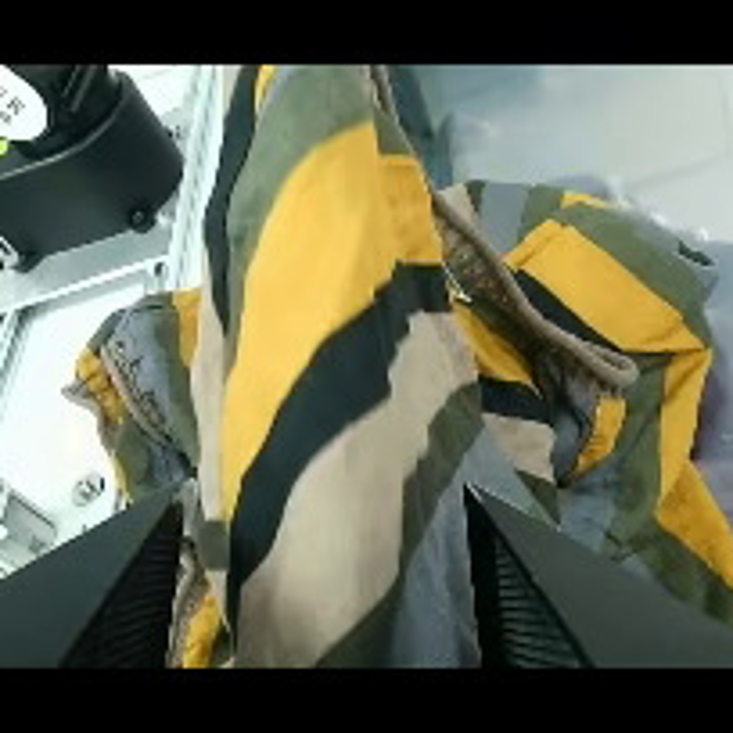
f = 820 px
The camera is separated from pixel (x=652, y=335) by 34.8 cm.
From pixel (x=16, y=188) to pixel (x=673, y=418) it is 42.1 cm.
Pixel (x=529, y=256) appears at a camera distance of 37.7 cm.
Along the camera's viewing axis, pixel (x=26, y=206) is 54.6 cm out.
By my estimate, pixel (x=673, y=418) is 34.6 cm from the camera.
